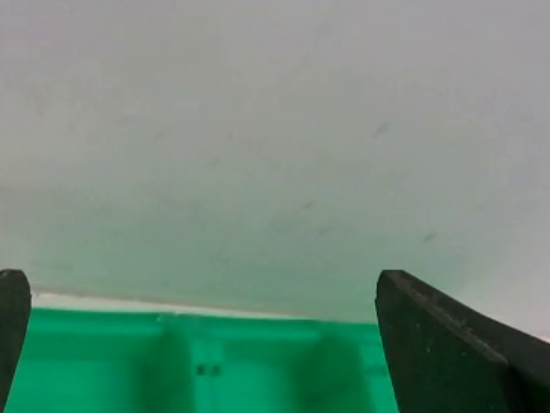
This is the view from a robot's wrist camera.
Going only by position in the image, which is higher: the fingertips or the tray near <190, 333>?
the fingertips
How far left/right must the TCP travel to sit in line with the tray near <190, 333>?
1.4 centimetres left
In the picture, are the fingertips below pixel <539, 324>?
no
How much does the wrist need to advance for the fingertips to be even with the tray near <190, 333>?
8.9 centimetres
